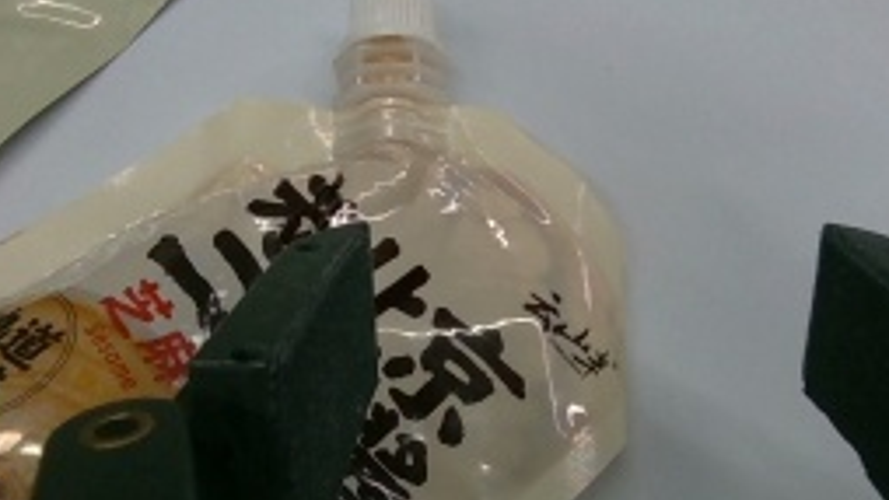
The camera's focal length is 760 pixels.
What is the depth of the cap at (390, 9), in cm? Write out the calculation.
Real size ≈ 1.8 cm
Edges: (350, 6), (430, 12)
Size in pixels = √((430 - 350)² + (12 - 6)²) = 80 px
Distance = focal length · real size / size in pixels = 760 · 1.8 / 80 = 17.1 cm
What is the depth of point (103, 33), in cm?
15.5
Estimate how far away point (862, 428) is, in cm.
8.4
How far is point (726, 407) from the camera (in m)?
0.132
